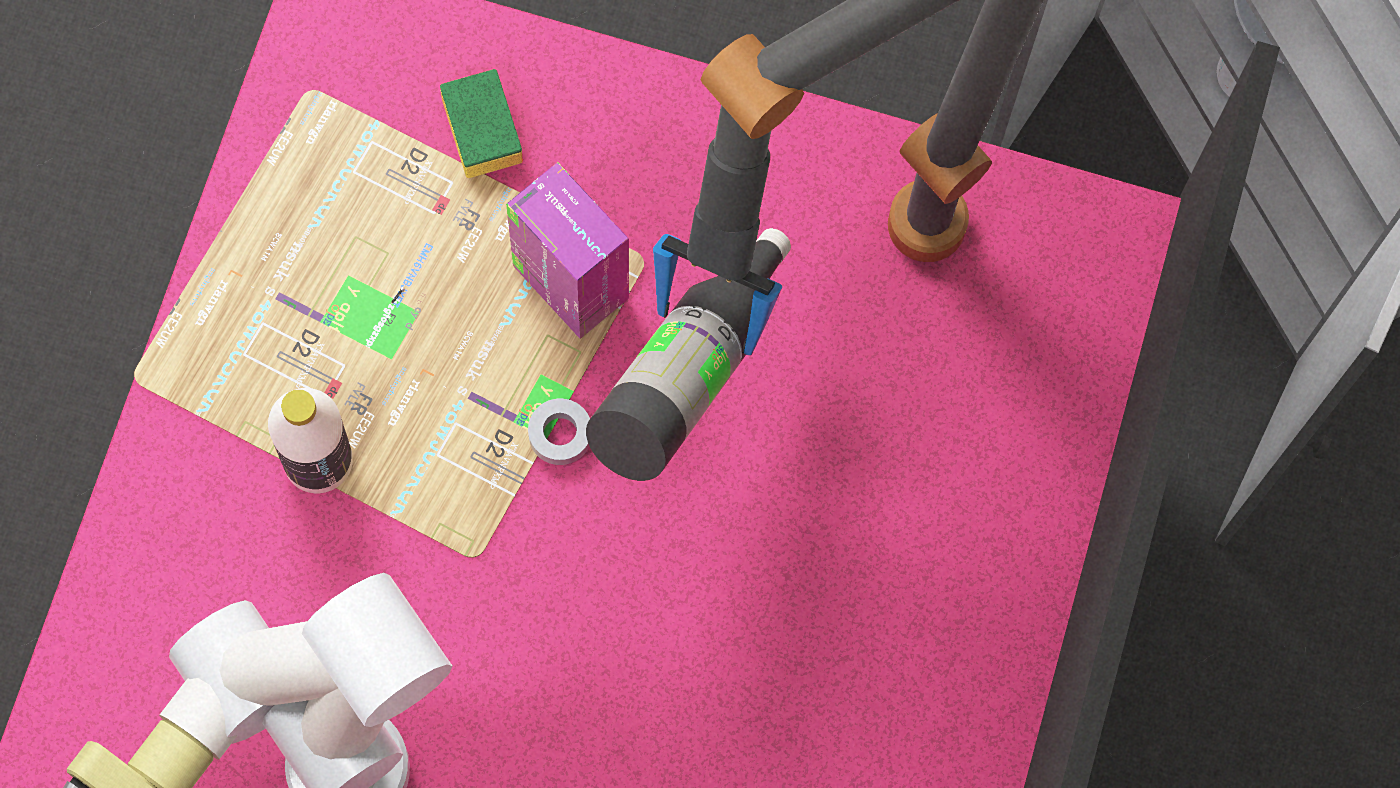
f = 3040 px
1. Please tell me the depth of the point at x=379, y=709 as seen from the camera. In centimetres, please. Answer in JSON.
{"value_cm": 241}
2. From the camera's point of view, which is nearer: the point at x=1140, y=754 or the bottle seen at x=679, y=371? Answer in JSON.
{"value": "bottle seen at x=679, y=371"}
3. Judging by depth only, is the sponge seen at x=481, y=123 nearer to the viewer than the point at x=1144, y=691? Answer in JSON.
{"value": true}
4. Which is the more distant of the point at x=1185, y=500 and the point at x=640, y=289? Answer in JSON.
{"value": "point at x=1185, y=500"}
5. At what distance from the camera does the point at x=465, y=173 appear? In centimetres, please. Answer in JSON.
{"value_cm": 294}
